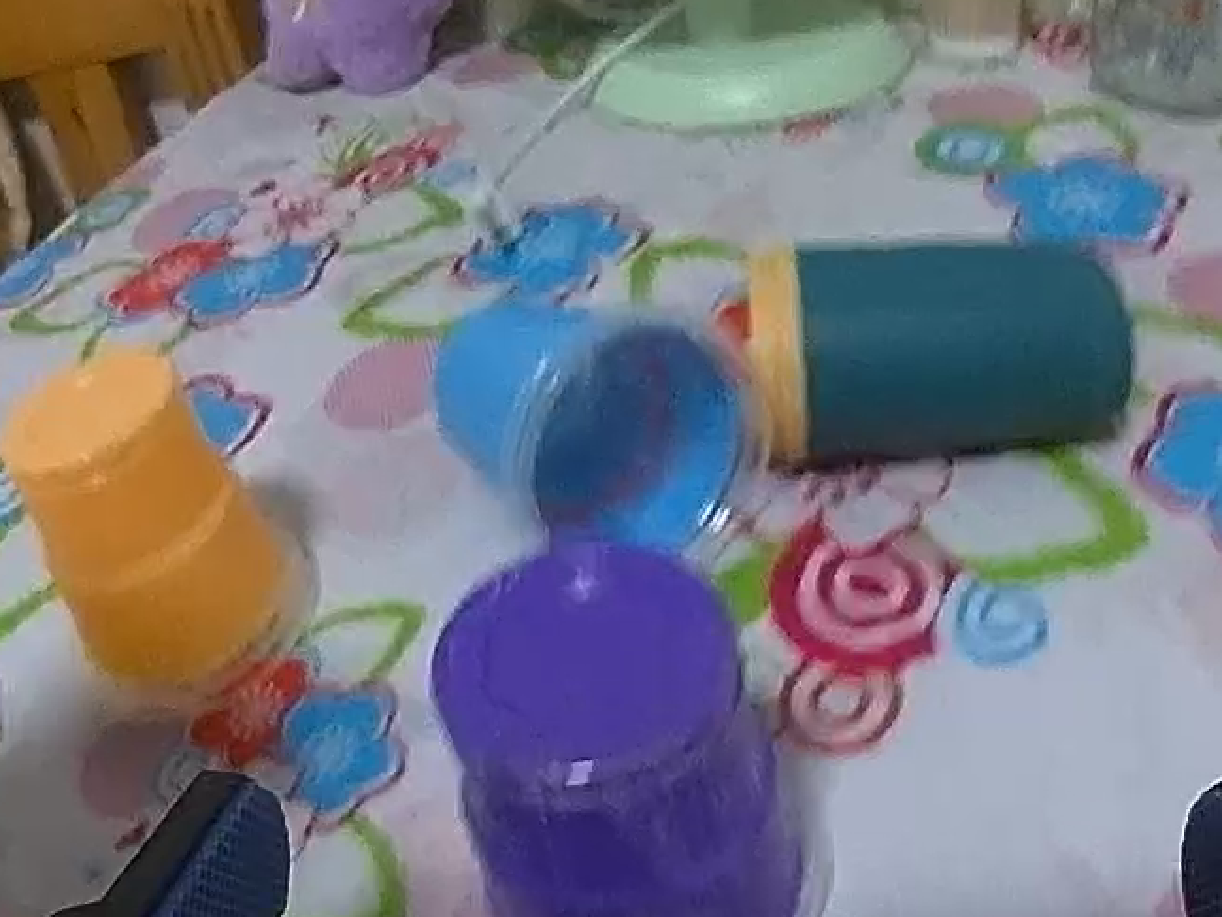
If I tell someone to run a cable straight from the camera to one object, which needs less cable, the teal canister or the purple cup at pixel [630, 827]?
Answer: The purple cup
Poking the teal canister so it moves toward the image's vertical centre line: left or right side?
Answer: Right
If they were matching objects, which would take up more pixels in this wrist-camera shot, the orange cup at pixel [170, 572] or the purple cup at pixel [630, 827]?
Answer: The purple cup
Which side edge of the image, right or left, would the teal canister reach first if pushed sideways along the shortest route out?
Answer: Right
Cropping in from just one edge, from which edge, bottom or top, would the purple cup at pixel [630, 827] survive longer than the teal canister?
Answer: Top
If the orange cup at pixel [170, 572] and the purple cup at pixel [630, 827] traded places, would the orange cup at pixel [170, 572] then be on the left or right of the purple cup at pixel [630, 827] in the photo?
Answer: Right
